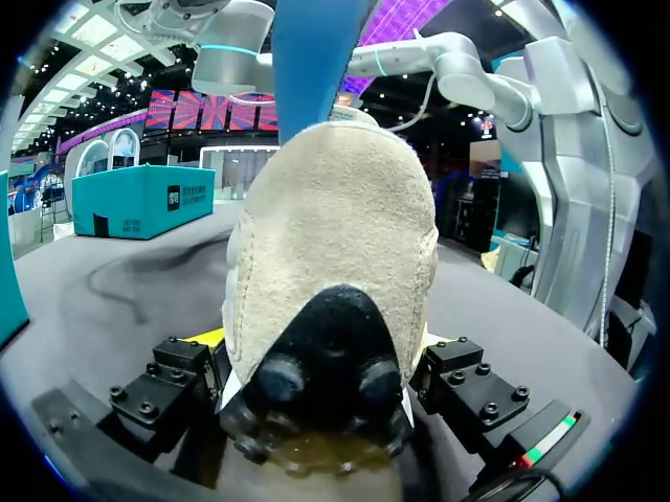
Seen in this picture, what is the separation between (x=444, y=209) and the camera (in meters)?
5.156

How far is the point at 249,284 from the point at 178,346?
43mm

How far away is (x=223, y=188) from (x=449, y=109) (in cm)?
730.9

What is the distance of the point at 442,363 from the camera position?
0.200 feet

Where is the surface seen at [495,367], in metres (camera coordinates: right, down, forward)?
(0.123, 0.086, 0.110)

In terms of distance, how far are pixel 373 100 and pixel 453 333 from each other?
7667 mm

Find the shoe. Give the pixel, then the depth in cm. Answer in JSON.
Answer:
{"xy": [330, 241], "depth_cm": 6.1}

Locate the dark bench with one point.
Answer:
(116, 288)

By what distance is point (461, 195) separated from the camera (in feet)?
15.370

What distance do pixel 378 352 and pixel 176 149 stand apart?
768.1cm

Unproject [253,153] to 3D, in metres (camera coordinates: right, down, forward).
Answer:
(-2.250, -2.976, 6.074)

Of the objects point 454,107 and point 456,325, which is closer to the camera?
point 456,325

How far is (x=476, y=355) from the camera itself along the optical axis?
0.206ft

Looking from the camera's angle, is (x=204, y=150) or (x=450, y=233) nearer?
(x=450, y=233)

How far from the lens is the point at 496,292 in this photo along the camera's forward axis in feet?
0.780

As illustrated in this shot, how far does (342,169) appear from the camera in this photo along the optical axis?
0.060 m

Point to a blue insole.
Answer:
(315, 63)

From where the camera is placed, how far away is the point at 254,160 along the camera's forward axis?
6.144 meters

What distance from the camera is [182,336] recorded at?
125 millimetres

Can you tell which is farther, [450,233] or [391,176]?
[450,233]

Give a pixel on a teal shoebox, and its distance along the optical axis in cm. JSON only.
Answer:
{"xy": [141, 200], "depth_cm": 28.9}
